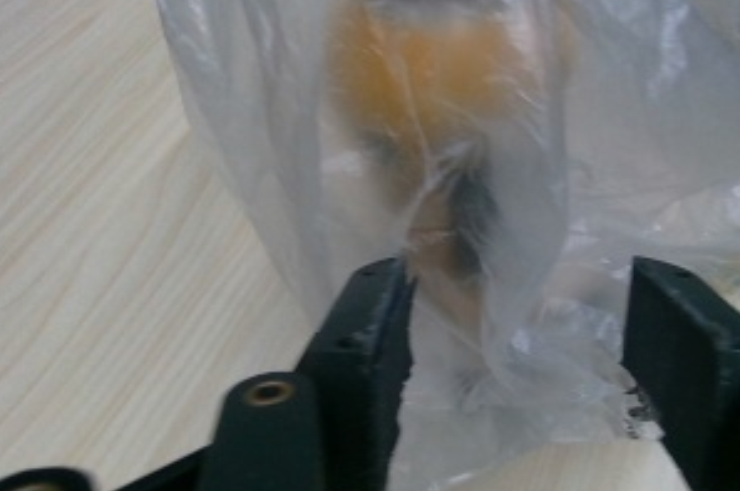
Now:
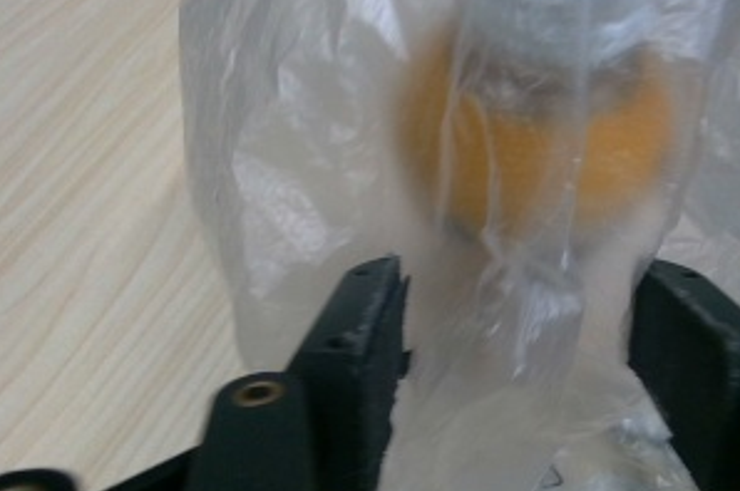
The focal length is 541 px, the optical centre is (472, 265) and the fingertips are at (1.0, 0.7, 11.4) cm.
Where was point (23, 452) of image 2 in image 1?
[19, 432]
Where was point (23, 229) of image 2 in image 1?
[21, 235]
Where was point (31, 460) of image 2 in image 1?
[26, 439]
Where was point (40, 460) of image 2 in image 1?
[36, 439]
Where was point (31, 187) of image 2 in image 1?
[29, 198]
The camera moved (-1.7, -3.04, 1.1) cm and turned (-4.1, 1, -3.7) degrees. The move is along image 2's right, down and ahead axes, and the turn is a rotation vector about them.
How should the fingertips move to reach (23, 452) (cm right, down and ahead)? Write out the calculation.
Match in image 1: (19, 432)
Lens distortion: small
With the camera's turn undone = (19, 432) rotated by (4.1, -1, 3.7) degrees = (2, 363)
Shift in y = 363 − 452 = -89 px
Pixels from centre = 363 − 265 = 98 px
Depth = (focal length × move down − pixels from centre × move ahead) / shift = (541 × (-3.04) − 98 × 1.1) / (-89) = (-1644.64 − 107.8) / (-89) = -1752.44 / (-89) = 19.7 cm
Right of the camera ≈ -16.5 cm
Down from the camera ≈ 6.9 cm
Offset = (right, down, depth) − fingertips = (-16.5, 6.9, 19.7) − (1.0, 0.7, 11.4) = (-17.5, 6.2, 8.3) cm
Between the fingers? no
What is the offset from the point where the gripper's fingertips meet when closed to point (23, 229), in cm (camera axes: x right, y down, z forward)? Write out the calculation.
Match in image 1: (21, 235)
Lens distortion: small
With the camera's turn undone = (21, 235) rotated by (4.1, -1, 3.7) degrees = (5, 165)
Shift in y = 165 − 229 = -64 px
Pixels from centre = 165 − 265 = -100 px
Depth = (focal length × move down − pixels from centre × move ahead) / shift = (541 × (-3.04) − (-100) × 1.1) / (-64) = (-1644.64 − (-110)) / (-64) = -1534.64 / (-64) = 24.0 cm
Right of the camera ≈ -20.2 cm
Down from the camera ≈ -1.6 cm
Offset = (right, down, depth) − fingertips = (-20.2, -1.6, 24.0) − (1.0, 0.7, 11.4) = (-21.2, -2.3, 12.6) cm
Between the fingers? no
